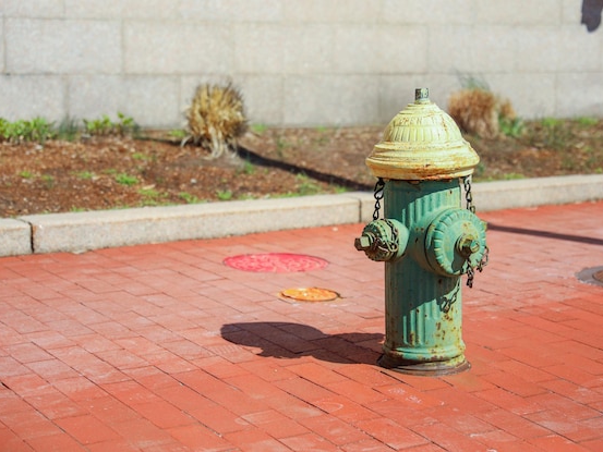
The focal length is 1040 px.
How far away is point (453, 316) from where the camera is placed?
5398 millimetres

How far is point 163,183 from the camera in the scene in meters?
9.91

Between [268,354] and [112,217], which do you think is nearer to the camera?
[268,354]

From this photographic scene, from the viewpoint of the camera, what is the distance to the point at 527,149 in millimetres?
12541

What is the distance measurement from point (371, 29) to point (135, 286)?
6.93 meters

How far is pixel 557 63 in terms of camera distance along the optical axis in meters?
14.7

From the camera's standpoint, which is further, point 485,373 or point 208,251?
point 208,251

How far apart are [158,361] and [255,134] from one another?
695 centimetres

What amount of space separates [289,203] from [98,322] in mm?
3260

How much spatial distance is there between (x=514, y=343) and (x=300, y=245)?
2999 mm

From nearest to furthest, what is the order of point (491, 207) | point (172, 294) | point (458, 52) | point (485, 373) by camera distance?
point (485, 373)
point (172, 294)
point (491, 207)
point (458, 52)

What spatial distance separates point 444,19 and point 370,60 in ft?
4.11

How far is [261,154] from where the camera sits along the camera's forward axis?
1145 cm

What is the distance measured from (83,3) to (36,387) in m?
7.27

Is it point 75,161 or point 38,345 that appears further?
point 75,161

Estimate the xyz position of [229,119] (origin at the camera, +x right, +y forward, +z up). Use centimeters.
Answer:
(-76, 1102, 113)

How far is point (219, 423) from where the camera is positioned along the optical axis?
4739 mm

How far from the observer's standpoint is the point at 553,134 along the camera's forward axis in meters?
13.4

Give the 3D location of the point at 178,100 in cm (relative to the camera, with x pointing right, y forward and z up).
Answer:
(-145, 1227, 147)

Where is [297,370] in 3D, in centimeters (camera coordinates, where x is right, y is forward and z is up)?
(-2, 550, -76)

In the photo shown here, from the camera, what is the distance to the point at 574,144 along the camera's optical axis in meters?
13.1

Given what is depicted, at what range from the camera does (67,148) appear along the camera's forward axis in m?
10.8

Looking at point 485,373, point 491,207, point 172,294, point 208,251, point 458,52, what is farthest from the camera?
point 458,52
